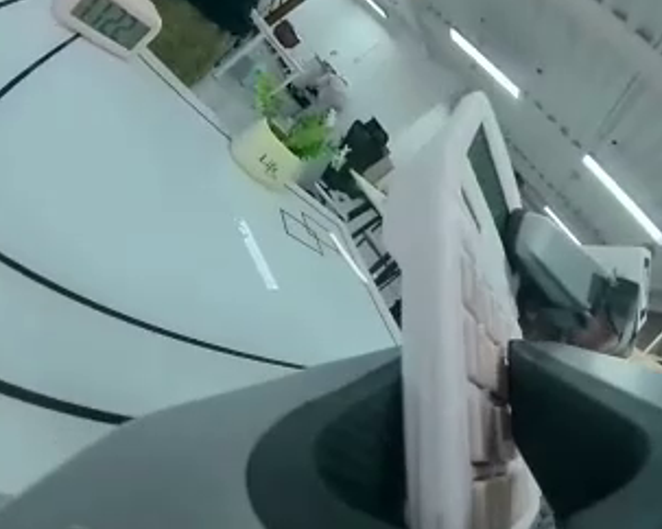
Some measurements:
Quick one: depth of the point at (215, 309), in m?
0.339 m
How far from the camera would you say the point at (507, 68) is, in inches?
127.1 in
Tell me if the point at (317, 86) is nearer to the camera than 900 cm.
yes
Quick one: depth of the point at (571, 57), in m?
2.024 m
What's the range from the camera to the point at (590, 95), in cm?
213.9 cm
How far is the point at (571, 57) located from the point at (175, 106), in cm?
320.6 cm
